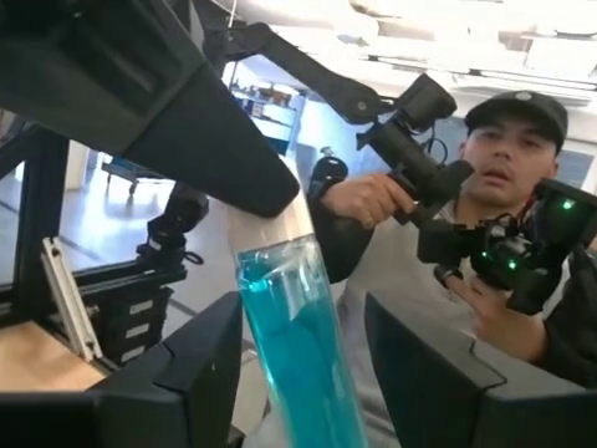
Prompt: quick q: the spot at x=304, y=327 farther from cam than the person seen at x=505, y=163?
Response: no

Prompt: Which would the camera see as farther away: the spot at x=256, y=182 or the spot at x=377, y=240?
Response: the spot at x=377, y=240

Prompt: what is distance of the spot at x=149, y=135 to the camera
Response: 8.9 centimetres

